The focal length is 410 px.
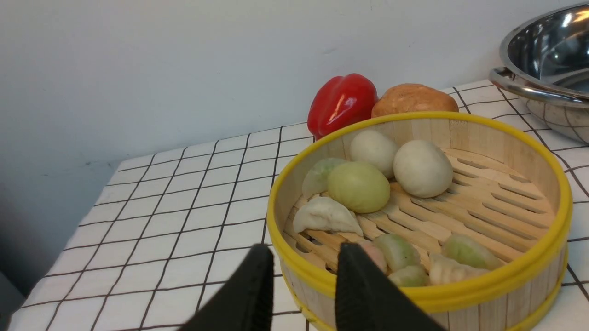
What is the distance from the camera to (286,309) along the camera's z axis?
1.050ft

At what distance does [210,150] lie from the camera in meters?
0.570

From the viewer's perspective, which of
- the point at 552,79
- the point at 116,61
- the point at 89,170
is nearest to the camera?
the point at 552,79

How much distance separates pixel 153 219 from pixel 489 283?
35.7cm

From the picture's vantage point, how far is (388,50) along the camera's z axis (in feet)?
1.737

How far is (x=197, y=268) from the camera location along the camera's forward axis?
38.1cm

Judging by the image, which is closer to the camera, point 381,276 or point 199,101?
point 381,276

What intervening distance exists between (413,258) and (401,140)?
14.7 cm

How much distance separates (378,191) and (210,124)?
1.040 ft

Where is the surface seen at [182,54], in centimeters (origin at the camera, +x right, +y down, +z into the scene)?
(-14.4, -14.8, 53.1)

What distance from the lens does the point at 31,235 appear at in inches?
27.37

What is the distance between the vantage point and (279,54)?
530mm

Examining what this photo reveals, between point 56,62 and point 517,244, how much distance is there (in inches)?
21.99

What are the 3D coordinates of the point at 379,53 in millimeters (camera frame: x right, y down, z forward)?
(107, -150, 531)

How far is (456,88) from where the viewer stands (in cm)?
54.0

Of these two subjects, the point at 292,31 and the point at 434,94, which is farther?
the point at 292,31

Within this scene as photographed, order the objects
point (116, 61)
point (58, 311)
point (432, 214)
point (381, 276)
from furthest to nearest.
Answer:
point (116, 61) > point (58, 311) > point (432, 214) > point (381, 276)

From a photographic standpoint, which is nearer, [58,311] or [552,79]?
[58,311]

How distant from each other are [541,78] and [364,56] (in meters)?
0.206

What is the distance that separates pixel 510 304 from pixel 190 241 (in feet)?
0.956

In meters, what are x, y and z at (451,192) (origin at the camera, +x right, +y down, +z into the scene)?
(0.132, 0.019, 0.355)

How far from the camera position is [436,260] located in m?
0.273

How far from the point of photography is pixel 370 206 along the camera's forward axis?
0.343m
